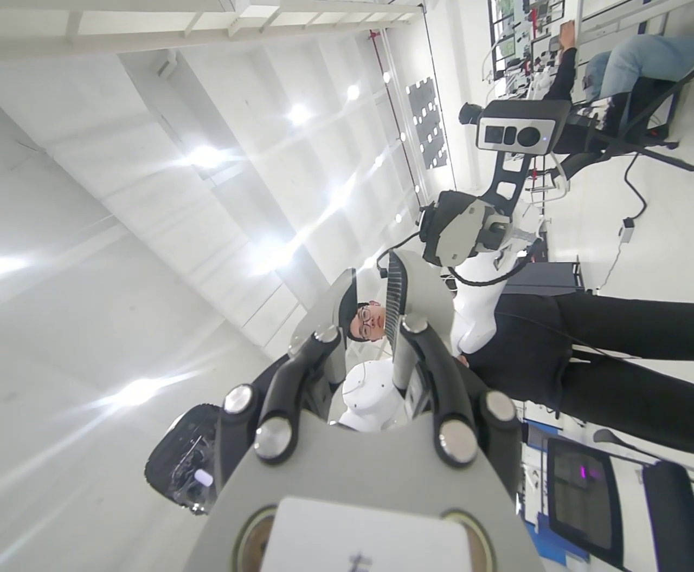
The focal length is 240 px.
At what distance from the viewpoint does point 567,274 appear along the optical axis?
3.66 m

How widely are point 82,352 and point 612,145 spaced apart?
478.6 cm

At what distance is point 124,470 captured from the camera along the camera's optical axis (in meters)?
2.72

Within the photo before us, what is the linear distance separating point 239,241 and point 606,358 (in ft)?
12.50

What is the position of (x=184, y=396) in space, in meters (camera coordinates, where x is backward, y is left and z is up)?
(-3.135, 2.384, -1.678)

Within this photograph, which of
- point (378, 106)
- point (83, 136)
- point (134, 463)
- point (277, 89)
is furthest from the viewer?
point (378, 106)

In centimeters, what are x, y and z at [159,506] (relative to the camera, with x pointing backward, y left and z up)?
(-294.4, 255.8, -292.7)

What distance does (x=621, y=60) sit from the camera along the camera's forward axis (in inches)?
48.90

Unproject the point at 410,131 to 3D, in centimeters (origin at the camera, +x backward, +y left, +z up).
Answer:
(-613.5, -109.1, 347.3)

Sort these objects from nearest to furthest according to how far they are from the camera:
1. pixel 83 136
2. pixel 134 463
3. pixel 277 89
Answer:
pixel 83 136, pixel 134 463, pixel 277 89

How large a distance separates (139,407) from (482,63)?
26.825ft

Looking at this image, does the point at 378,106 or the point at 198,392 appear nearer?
the point at 198,392

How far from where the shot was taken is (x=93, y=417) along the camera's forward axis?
2.55 metres

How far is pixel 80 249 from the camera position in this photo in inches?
96.66

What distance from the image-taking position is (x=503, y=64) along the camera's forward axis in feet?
15.94

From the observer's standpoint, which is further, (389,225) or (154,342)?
(389,225)

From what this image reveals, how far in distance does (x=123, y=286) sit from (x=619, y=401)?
392.4cm

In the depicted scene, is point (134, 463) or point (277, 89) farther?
point (277, 89)

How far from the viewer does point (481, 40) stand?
4.94m

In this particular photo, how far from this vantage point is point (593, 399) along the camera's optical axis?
1.925 feet

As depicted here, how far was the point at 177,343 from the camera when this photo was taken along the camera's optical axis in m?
3.06

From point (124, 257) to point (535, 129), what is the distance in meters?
3.77

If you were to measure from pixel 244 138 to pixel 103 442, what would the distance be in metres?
4.03
